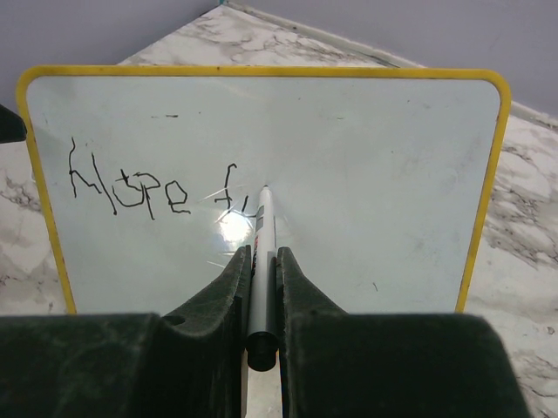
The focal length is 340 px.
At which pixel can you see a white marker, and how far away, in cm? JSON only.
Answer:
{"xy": [263, 226], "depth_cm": 16.6}

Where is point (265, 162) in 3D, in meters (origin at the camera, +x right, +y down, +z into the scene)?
(-0.011, -0.032, 0.221)

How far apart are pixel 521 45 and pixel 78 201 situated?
55.0cm

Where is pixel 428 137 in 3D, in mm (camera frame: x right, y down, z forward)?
(92, -47, 212)

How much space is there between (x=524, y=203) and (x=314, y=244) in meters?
0.292

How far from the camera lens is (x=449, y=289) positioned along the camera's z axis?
247 millimetres

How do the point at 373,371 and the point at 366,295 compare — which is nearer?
the point at 373,371

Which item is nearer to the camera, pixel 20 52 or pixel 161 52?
pixel 20 52

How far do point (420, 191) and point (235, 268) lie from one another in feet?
0.509

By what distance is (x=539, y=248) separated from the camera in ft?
1.144

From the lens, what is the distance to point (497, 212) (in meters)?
0.374

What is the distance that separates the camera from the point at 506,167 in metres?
0.412

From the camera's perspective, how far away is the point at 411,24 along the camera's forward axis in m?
0.511

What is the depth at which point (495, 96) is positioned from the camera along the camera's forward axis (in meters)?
0.203

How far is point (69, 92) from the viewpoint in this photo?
20.7 centimetres

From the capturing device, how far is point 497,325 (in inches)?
11.94

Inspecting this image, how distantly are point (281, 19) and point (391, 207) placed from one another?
0.529 m

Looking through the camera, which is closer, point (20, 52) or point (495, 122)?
point (495, 122)
